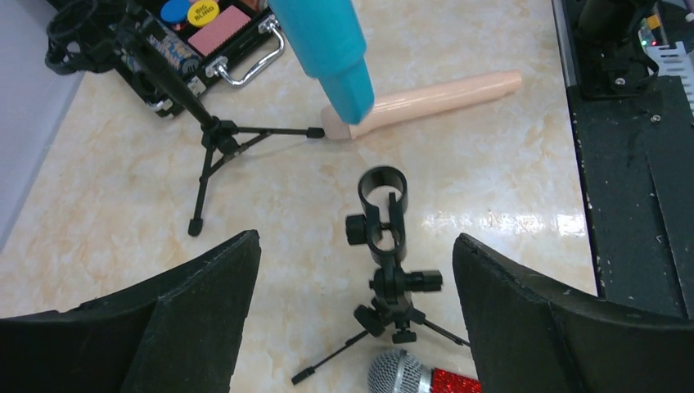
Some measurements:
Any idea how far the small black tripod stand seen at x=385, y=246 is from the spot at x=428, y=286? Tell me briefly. 1.3 inches
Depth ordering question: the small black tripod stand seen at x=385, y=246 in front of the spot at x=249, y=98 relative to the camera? Yes
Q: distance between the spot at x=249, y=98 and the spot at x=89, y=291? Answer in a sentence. It comes to 12.2 inches.
